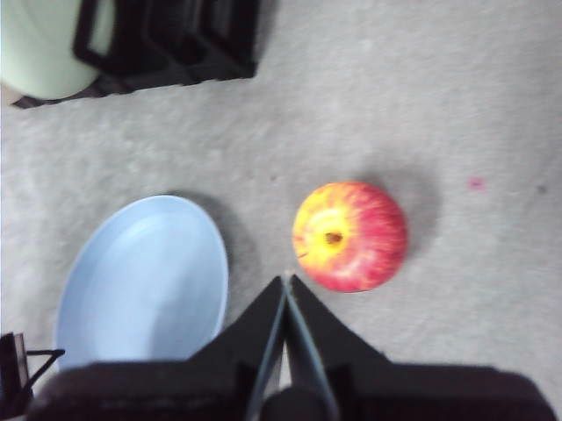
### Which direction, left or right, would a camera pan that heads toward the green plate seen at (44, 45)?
left

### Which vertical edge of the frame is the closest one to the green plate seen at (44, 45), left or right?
left

